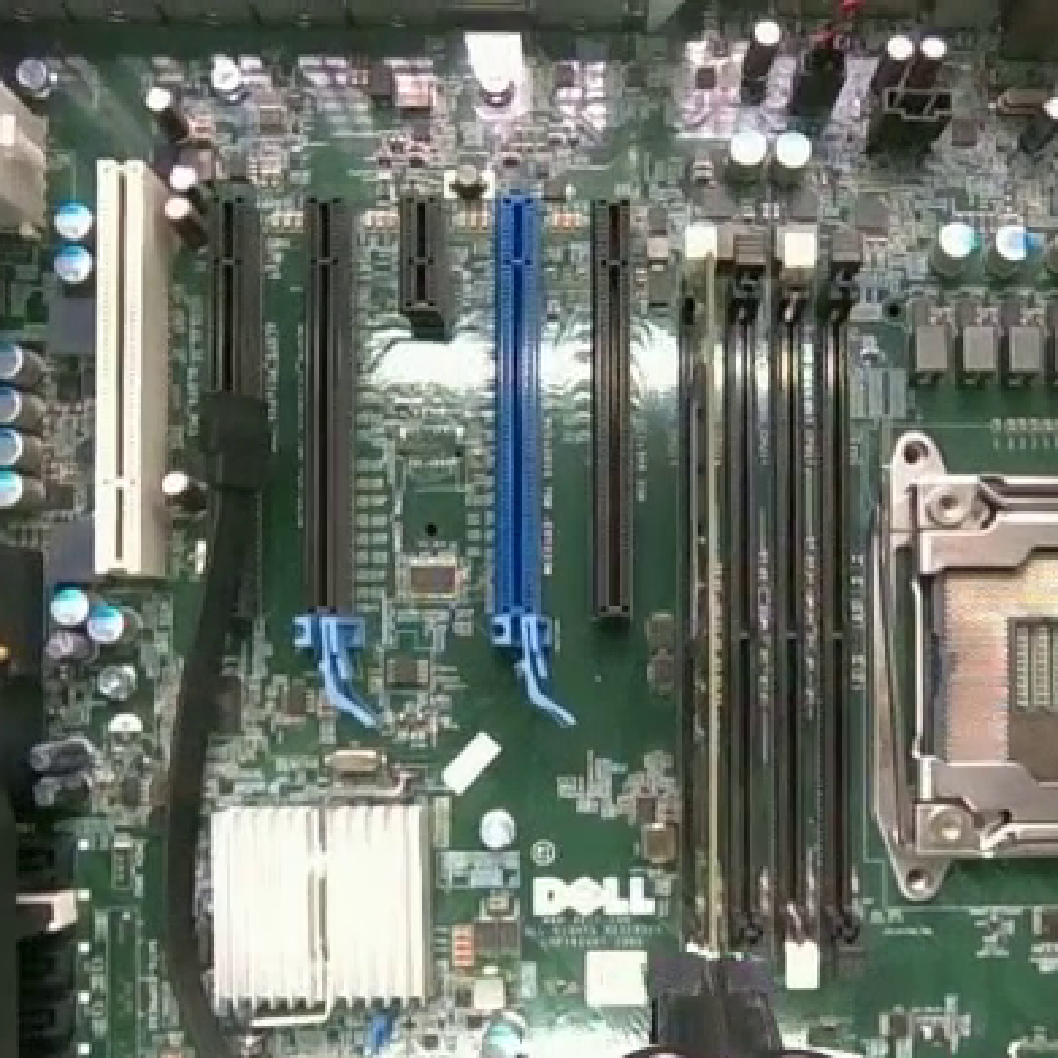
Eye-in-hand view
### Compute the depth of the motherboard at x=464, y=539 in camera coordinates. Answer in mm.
234 millimetres.

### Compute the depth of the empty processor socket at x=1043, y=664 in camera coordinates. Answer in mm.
236 millimetres.

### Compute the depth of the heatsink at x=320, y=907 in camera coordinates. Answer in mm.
225 millimetres.

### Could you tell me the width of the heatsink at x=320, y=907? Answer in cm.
4.5 centimetres.

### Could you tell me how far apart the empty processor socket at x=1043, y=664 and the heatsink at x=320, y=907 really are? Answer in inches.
6.5 inches.

